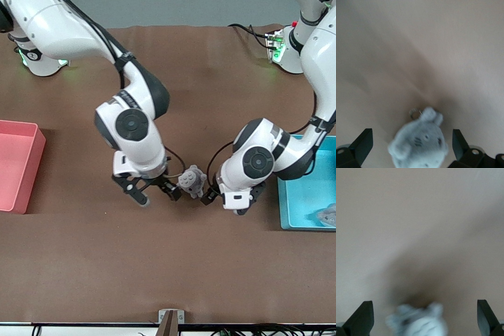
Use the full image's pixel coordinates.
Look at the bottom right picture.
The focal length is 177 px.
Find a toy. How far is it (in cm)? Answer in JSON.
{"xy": [418, 327], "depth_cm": 26.6}
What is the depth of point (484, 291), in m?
0.324
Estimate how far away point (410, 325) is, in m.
0.267
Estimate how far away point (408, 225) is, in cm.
32.4
